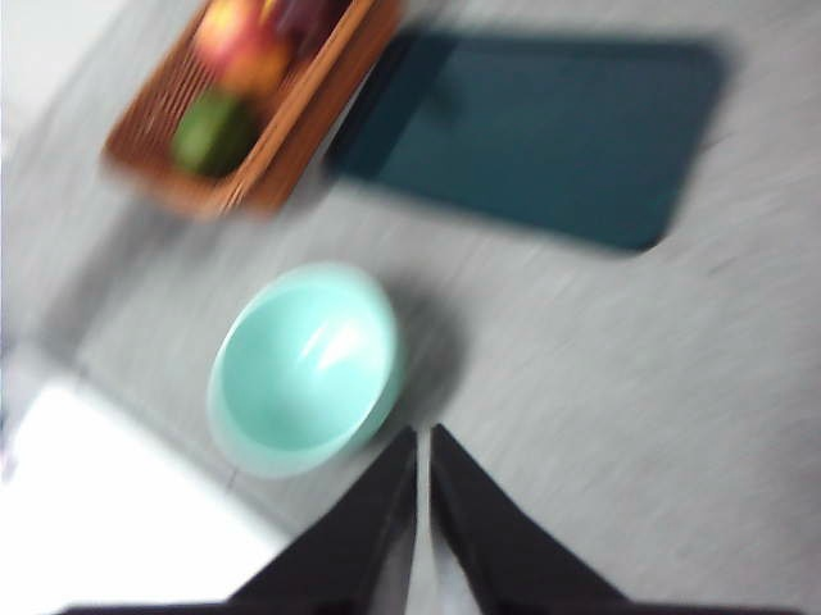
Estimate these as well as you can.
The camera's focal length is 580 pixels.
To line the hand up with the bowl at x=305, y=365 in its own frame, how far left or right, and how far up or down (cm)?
left by 7.9, then down by 10.9
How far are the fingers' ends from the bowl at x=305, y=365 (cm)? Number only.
28.2
